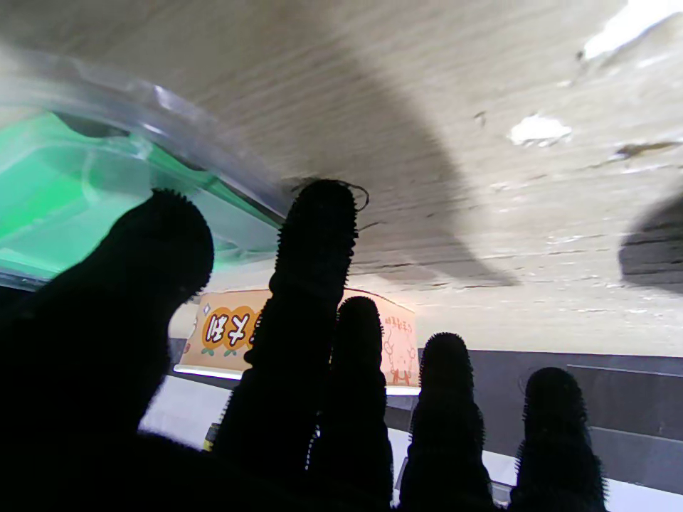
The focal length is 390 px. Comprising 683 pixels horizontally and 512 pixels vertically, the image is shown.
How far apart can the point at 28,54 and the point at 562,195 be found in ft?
0.395

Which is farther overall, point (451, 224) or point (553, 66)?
point (451, 224)

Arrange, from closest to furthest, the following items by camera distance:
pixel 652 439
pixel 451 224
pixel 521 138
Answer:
pixel 521 138 → pixel 451 224 → pixel 652 439

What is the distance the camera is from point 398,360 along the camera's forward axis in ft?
0.779

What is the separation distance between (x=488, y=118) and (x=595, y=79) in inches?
0.67

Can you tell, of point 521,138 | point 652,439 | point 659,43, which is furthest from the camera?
point 652,439

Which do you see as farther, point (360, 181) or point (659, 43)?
point (360, 181)

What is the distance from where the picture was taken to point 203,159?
98mm

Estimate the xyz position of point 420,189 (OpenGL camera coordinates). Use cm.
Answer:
(2.0, 1.7, -10.4)

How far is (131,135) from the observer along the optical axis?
0.296 ft

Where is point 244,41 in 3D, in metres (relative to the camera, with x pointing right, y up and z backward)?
(-0.016, 0.035, -0.062)

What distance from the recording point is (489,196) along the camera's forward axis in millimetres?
105

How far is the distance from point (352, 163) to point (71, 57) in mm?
60

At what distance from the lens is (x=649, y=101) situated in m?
0.069

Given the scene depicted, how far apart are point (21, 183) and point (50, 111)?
5.0 centimetres

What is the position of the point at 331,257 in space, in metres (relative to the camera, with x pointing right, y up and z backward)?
(-0.003, 0.000, -0.098)

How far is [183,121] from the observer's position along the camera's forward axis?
0.084m

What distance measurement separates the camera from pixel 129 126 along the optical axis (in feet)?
0.287

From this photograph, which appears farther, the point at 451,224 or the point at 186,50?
the point at 451,224

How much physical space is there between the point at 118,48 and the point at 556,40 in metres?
0.071

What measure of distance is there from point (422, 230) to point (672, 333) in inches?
8.82

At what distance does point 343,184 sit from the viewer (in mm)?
105

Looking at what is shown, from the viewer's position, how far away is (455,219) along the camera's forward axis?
0.392 ft
